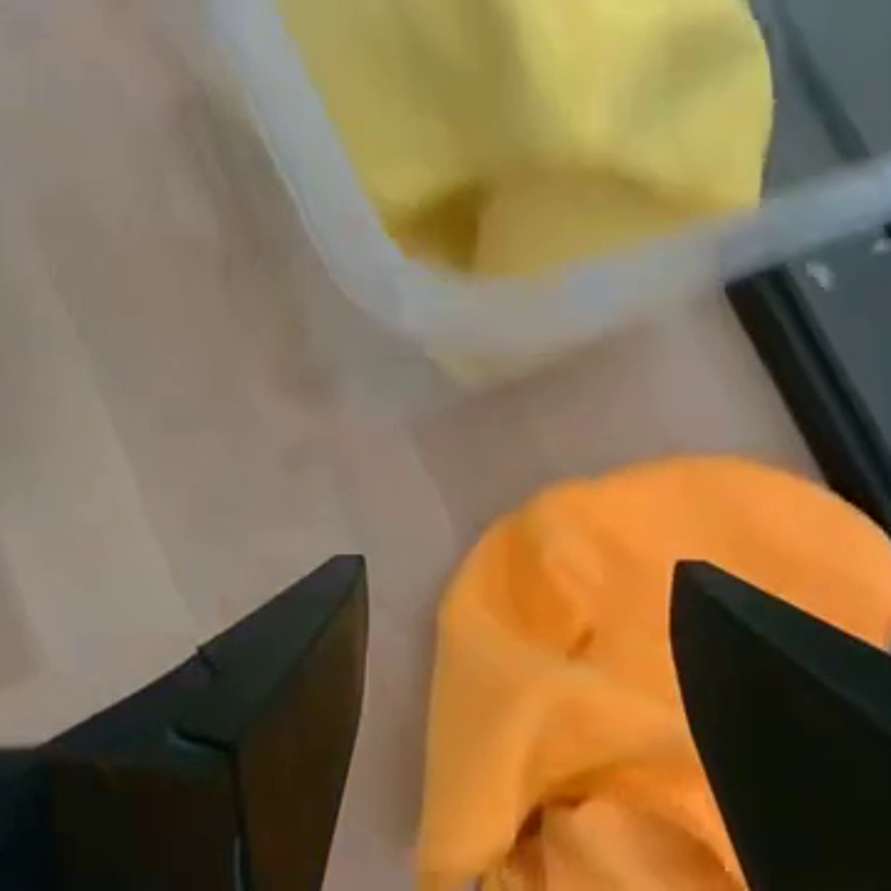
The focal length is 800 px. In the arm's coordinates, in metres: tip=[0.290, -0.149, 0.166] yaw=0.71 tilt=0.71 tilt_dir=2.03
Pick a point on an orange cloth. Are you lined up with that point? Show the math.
Orange cloth: pixel (572, 808)
Going straight down, the gripper lands at: (380, 662)
Error right in the image: about 0.049 m
Error up in the image: about -0.041 m
Image right, in the arm's axes = (cos(yaw), sin(yaw)) = (cos(0.71), sin(0.71)) = (0.758, 0.652)
Image up, in the arm's axes = (-sin(yaw), cos(yaw)) = (-0.652, 0.758)
Move = error right * image right + error up * image up = 0.049 * (0.758, 0.652) + (-0.041) * (-0.652, 0.758) = (0.064, 0.001) m
Target = tip + move = (0.290, -0.149) + (0.064, 0.001) = (0.354, -0.148) m
Length of the move = sqrt(0.064^2 + 0.001^2) = 0.064 m
Lined up (within 0.02 m)? 0.064 >= 0.02, so no
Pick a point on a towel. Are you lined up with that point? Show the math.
Towel: pixel (560, 120)
Going straight down, the gripper lands at: (380, 662)
Error right in the image: about 0.030 m
Error up in the image: about 0.133 m
Image right, in the arm's axes = (cos(yaw), sin(yaw)) = (cos(0.71), sin(0.71)) = (0.758, 0.652)
Image up, in the arm's axes = (-sin(yaw), cos(yaw)) = (-0.652, 0.758)
Move = error right * image right + error up * image up = 0.030 * (0.758, 0.652) + 0.133 * (-0.652, 0.758) = (-0.064, 0.120) m
Target = tip + move = (0.290, -0.149) + (-0.064, 0.120) = (0.226, -0.029) m
Length of the move = sqrt((-0.064)^2 + 0.120^2) = 0.136 m
Lined up (within 0.02 m)? 0.136 >= 0.02, so no
